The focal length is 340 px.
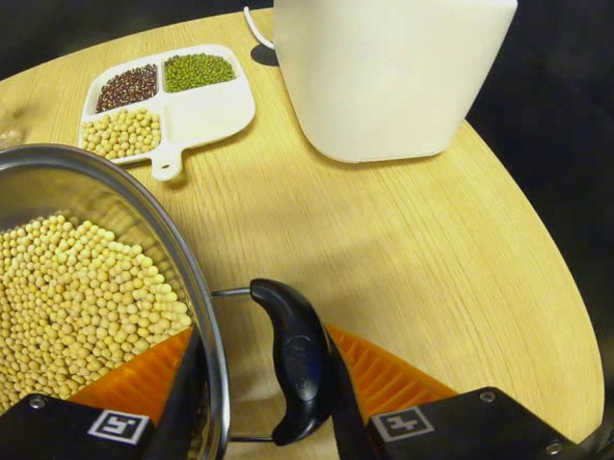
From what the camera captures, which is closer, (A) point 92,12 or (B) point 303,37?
(B) point 303,37

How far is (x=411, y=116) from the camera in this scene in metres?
0.175

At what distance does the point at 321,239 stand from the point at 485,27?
0.162 m

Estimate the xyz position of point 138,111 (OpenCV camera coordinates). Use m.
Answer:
(-0.138, -0.109, 0.233)

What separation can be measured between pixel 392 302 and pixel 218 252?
0.355ft

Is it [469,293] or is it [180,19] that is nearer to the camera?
[469,293]

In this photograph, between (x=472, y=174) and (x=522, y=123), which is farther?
(x=522, y=123)

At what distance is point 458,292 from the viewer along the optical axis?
0.614ft

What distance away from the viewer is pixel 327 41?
13.9 cm

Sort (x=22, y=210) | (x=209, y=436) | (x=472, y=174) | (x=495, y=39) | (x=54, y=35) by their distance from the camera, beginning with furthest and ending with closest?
(x=54, y=35), (x=472, y=174), (x=22, y=210), (x=495, y=39), (x=209, y=436)

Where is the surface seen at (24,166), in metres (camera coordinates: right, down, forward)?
(-0.152, -0.034, 0.129)

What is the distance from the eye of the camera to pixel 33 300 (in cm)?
14.2

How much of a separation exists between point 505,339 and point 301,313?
14.1 centimetres

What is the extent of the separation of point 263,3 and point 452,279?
19.77 inches

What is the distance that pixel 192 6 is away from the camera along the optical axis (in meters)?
0.365

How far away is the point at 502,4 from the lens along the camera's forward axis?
97 millimetres

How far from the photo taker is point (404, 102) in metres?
0.163

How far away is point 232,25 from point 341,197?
31.2cm

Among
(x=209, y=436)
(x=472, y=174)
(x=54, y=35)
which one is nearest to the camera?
(x=209, y=436)

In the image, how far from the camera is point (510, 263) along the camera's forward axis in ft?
0.641

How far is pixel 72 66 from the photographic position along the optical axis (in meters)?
0.303

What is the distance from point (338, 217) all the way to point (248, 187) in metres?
0.064

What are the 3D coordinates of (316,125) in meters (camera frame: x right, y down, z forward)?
(0.007, -0.074, 0.198)
